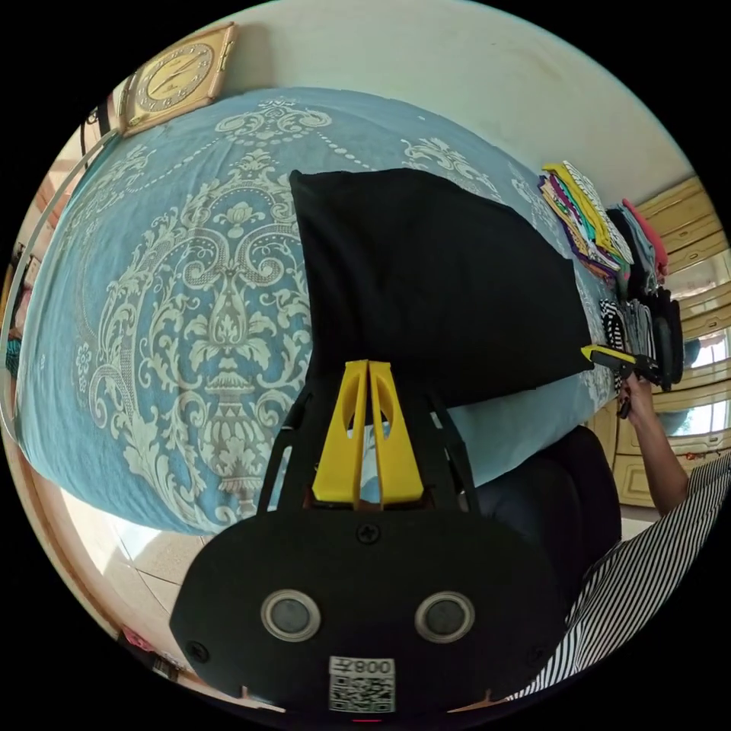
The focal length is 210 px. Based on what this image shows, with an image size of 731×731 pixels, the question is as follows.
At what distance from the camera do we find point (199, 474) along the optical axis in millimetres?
204

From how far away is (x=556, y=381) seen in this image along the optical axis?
0.407 m

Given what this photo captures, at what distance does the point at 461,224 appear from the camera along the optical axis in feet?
1.271

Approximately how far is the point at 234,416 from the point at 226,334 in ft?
0.346

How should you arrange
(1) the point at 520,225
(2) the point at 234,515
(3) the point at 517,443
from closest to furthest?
(2) the point at 234,515 → (3) the point at 517,443 → (1) the point at 520,225

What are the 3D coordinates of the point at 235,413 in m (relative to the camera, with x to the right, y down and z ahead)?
(-0.162, 0.052, 0.232)

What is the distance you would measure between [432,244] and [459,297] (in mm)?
116

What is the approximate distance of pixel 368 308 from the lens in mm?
287

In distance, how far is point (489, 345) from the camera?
0.343 meters

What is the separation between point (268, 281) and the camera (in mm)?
268

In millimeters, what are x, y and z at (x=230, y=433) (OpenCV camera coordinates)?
(-170, 76, 227)

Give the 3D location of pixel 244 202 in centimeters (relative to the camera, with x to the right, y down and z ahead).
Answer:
(-21.8, -29.9, 26.9)

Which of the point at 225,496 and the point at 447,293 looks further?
the point at 447,293

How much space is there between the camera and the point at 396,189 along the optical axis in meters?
0.346

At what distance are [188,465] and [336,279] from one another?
31.9cm

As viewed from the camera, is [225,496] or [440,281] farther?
[440,281]

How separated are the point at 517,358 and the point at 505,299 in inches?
5.04

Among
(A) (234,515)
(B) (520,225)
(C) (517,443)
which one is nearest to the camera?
(A) (234,515)

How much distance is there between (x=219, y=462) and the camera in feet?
0.707

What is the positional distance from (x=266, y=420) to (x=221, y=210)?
36.3 cm

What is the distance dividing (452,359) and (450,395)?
5.6 centimetres

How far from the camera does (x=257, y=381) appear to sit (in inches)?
9.71
